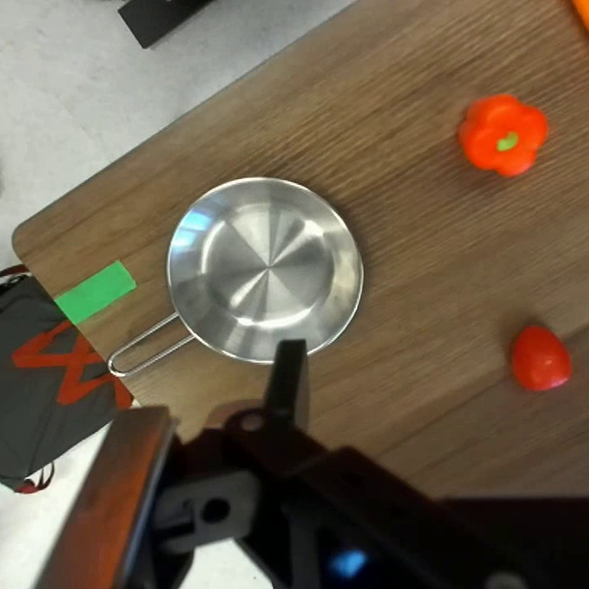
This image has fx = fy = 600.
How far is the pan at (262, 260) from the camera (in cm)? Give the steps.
True size ~ 12.9 cm
Opposite edges: (223, 184), (239, 359)
Size in pixels = sqrt((239 - 223)**2 + (359 - 184)**2) = 176 px
Distance = focal length * true size / size in pixels = 600 * 12.9 / 176 = 44.0 cm
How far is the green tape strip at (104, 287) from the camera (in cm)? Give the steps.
True size ~ 5.9 cm
Opposite edges: (64, 312), (129, 273)
Size in pixels = sqrt((129 - 64)**2 + (312 - 273)**2) = 76 px
Distance = focal length * true size / size in pixels = 600 * 5.9 / 76 = 46.6 cm
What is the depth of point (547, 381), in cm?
43.7
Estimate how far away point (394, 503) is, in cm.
8.6
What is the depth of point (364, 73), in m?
0.40
